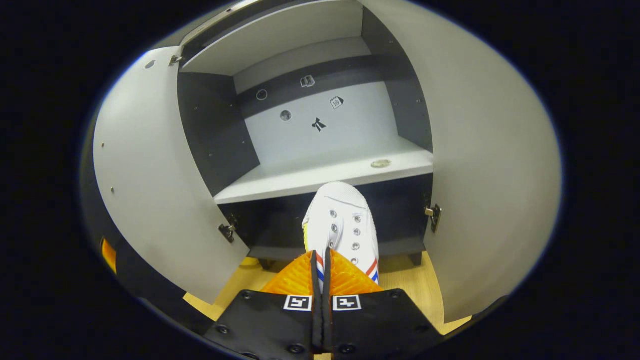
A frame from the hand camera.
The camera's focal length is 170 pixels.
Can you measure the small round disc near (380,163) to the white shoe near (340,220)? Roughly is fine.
around 18 cm

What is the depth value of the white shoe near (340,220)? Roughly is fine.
around 15 cm

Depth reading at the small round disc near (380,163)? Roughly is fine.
around 29 cm

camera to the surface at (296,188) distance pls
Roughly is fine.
around 28 cm

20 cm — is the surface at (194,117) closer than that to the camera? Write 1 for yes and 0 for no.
0

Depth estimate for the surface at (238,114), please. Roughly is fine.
around 47 cm

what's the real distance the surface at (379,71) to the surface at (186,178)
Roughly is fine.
around 61 cm

